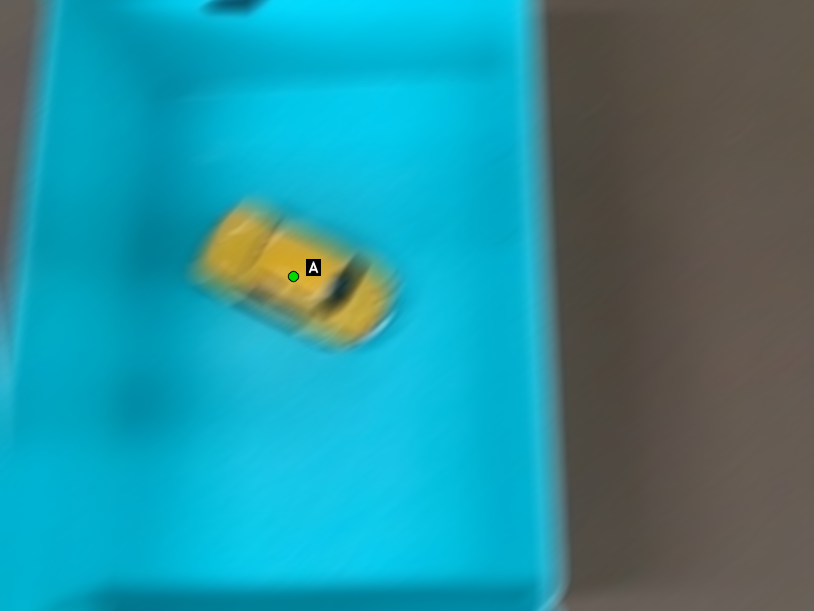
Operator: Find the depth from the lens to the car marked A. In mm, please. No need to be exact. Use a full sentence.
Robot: The distance between the camera and the car marked A comes out to 512 millimetres.
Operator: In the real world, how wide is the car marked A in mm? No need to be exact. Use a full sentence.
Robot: The estimated width of the car marked A is 45 millimetres.
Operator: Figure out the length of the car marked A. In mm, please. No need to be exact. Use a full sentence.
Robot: At full length, the car marked A measures close to 107 millimetres.
